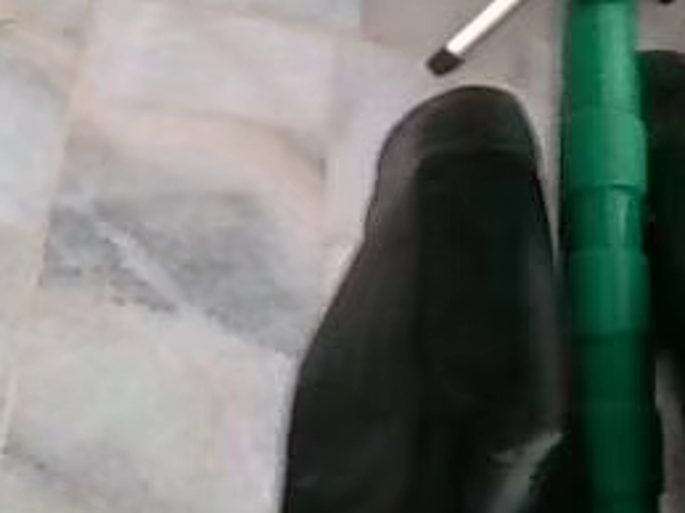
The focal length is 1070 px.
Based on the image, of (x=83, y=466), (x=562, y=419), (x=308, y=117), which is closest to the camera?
(x=562, y=419)

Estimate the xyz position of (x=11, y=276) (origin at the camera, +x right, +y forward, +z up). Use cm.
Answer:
(-26.9, 90.5, -1.4)

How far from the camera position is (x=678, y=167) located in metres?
0.071

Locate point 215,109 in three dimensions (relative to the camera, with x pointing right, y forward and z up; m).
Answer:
(-0.125, 1.064, 0.147)

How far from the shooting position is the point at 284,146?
107.2 centimetres

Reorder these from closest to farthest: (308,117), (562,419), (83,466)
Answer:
1. (562,419)
2. (83,466)
3. (308,117)

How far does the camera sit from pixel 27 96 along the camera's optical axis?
99.7 centimetres

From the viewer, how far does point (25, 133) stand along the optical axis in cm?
97.7

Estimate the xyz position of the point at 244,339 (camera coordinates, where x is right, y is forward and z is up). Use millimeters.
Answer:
(-84, 949, -71)

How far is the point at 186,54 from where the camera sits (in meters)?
1.085

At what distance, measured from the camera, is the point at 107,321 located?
91.4 cm

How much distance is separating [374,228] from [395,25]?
3.854 ft

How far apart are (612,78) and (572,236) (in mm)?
13

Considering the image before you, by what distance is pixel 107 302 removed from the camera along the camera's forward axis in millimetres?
922

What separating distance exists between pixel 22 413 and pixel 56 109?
295 mm

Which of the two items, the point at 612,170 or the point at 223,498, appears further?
the point at 223,498

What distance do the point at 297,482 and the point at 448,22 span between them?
123.5cm

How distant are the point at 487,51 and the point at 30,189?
1.861 feet

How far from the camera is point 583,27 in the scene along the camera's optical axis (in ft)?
0.258

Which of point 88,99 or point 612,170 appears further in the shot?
point 88,99

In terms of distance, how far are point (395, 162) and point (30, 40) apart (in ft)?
3.319

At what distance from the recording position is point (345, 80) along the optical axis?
1.145 m

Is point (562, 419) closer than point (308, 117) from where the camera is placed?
Yes
